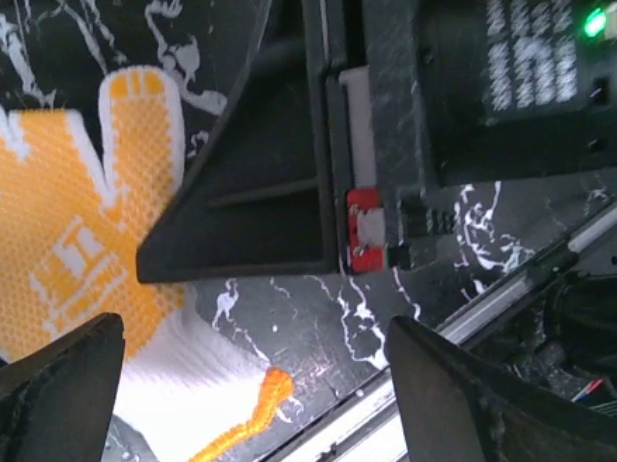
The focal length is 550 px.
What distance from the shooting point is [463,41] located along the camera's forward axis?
131mm

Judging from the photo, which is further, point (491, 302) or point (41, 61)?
point (491, 302)

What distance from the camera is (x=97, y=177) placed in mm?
240

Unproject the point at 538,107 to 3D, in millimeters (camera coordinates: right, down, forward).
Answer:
(51, -28, 130)

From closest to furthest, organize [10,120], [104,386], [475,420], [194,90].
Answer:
[475,420] → [104,386] → [10,120] → [194,90]

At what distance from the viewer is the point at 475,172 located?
0.147m

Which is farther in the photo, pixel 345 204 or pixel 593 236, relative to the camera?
pixel 593 236

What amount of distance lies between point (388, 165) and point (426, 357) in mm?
43

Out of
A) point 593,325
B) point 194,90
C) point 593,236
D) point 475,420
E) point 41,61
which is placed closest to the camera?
point 475,420

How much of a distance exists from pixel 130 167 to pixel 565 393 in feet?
1.005

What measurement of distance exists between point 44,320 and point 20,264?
0.027 m

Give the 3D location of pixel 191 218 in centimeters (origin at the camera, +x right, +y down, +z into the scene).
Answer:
(-3.8, -0.4, 17.7)

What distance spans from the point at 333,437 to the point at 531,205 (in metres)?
0.202

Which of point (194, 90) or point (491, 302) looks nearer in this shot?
point (194, 90)

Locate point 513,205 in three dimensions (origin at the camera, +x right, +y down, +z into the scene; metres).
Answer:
(0.132, -0.016, 0.371)

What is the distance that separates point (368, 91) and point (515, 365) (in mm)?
268

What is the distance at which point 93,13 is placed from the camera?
270 millimetres

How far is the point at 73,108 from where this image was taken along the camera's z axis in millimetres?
259

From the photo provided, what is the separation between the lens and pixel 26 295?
0.754ft

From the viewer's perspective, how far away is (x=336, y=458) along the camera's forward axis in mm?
293

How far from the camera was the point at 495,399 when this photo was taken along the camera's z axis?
0.090m

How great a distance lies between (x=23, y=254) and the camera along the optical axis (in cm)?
23.1

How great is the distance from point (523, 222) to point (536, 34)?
0.265m
